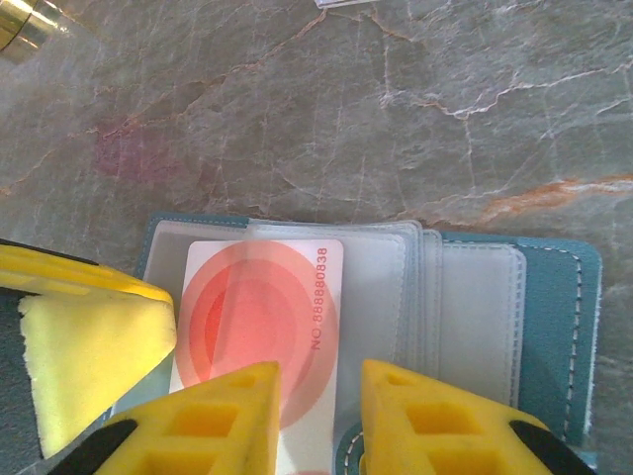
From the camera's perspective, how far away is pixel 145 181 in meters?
0.186

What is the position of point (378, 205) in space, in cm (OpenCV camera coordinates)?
(1.7, -0.9, 11.6)

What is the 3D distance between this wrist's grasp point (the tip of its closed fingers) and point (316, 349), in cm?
0.9

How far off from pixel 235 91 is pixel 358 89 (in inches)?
2.42

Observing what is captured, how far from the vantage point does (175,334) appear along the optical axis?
116mm

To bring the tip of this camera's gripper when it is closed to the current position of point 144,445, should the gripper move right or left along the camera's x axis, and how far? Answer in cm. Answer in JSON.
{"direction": "left", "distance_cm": 2.7}

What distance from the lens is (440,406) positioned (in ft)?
0.231

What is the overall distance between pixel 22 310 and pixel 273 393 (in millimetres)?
56

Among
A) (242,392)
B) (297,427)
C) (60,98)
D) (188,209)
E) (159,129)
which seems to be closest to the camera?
(242,392)

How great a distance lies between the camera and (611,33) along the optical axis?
9.2cm

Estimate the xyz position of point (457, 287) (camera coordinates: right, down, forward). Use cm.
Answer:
(3.3, 1.3, 9.3)

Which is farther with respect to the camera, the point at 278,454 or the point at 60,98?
the point at 60,98

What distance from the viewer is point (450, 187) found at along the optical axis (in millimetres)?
105

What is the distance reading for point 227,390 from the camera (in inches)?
2.93

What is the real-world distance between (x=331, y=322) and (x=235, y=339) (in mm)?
30

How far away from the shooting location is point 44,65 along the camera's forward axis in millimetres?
305

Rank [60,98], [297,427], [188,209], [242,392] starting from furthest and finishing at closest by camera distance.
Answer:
[60,98] > [188,209] > [297,427] > [242,392]

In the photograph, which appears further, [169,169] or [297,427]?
[169,169]

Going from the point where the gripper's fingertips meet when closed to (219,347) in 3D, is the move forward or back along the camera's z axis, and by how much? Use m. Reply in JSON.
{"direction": "forward", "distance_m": 0.019}

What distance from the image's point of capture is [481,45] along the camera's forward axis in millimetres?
110

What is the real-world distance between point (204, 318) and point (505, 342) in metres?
0.083

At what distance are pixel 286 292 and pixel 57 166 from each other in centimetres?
21.9

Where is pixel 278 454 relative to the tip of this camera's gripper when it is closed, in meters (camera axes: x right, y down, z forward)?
(-0.011, 0.021, 0.005)

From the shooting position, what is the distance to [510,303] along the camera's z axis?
0.086m

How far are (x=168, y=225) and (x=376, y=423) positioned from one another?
0.121m

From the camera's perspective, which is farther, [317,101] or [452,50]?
[317,101]

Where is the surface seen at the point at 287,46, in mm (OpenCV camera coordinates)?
(-13, -75, 154)
